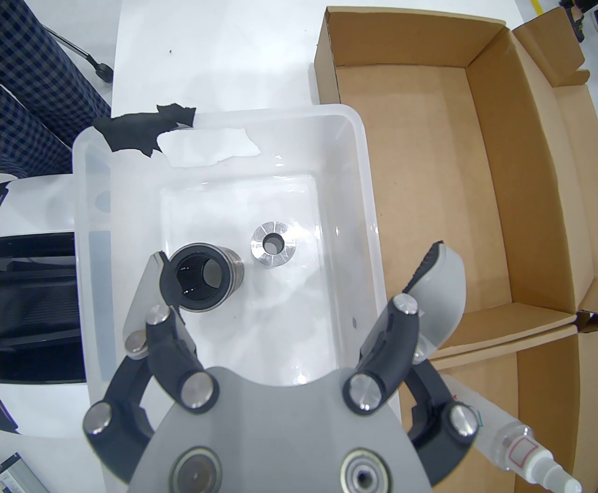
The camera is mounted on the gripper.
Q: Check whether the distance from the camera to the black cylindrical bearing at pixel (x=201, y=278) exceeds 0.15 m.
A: yep
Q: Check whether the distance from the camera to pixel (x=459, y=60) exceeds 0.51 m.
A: nope
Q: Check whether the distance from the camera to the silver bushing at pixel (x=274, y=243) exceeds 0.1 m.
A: yep
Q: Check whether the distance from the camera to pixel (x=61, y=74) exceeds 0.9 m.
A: nope
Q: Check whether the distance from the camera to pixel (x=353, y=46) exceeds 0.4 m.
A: nope
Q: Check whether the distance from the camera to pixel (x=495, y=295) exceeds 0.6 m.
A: nope
